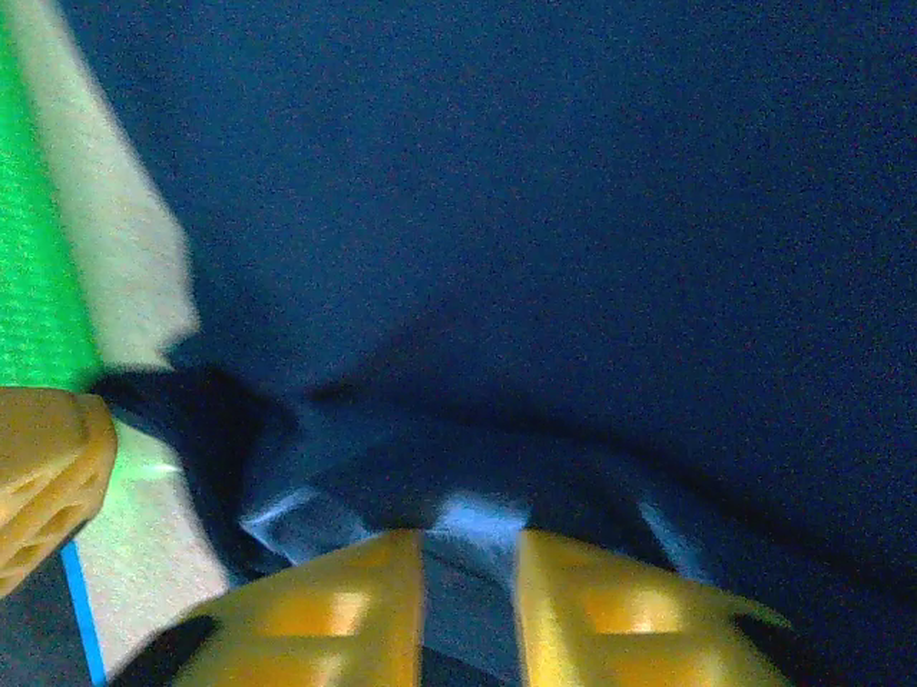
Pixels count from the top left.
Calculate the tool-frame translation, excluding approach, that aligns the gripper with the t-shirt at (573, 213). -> 0.019 m to the right / 0.050 m up
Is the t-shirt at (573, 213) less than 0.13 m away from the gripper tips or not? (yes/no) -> yes
